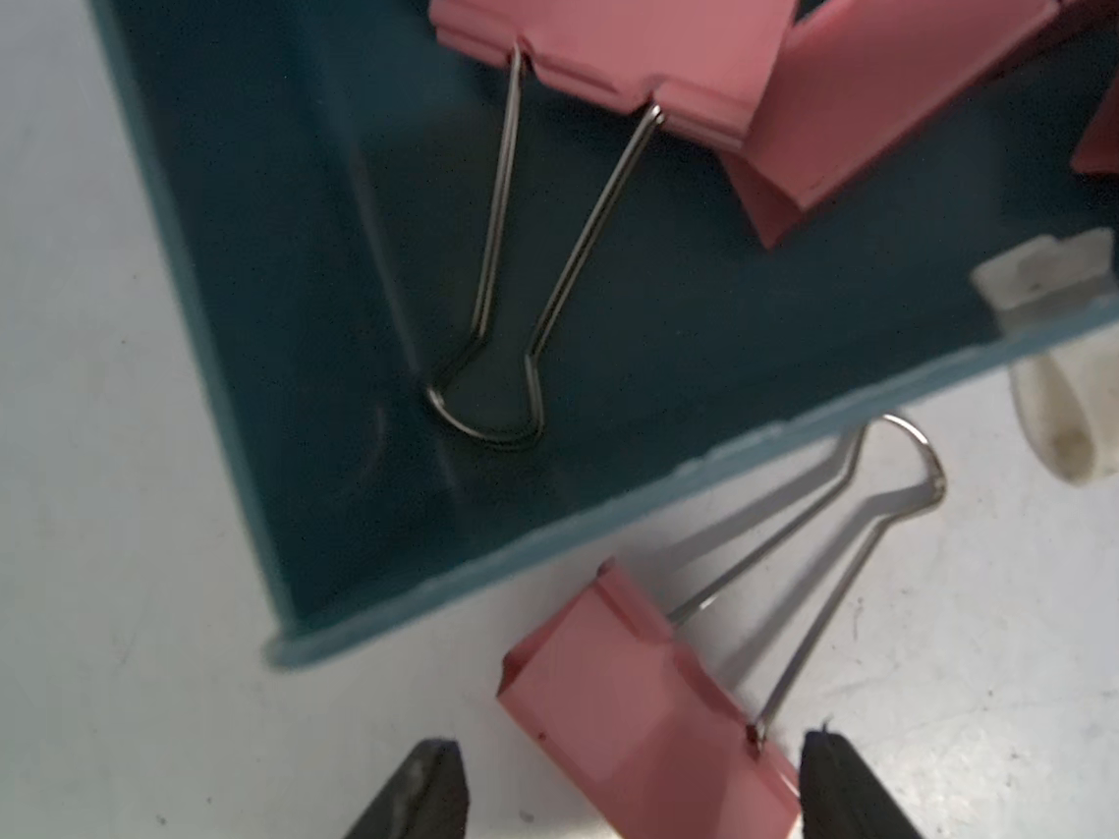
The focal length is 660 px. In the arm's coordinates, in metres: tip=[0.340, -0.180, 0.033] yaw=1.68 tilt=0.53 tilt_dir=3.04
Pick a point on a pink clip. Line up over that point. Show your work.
Pink clip: at (618, 714)
Spot straight below the gripper: (612, 762)
Gap right in the image ≈ 0.001 m
Gap up in the image ≈ 0.006 m
Image right, in the arm's axes = (cos(yaw), sin(yaw)) = (cos(1.68), sin(1.68)) = (-0.109, 0.994)
Image up, in the arm's axes = (-sin(yaw), cos(yaw)) = (-0.994, -0.109)
Move = gap right × image right + gap up × image up = 0.001 × (-0.109, 0.994) + 0.006 × (-0.994, -0.109) = (-0.006, 0.000) m
Target = tip + move = (0.340, -0.180) + (-0.006, 0.000) = (0.334, -0.180) m
Distance to move = √((-0.006)² + 0.000²) = 0.006 m
Lined up already (within 0.02 m)? 0.006 < 0.02, so yes
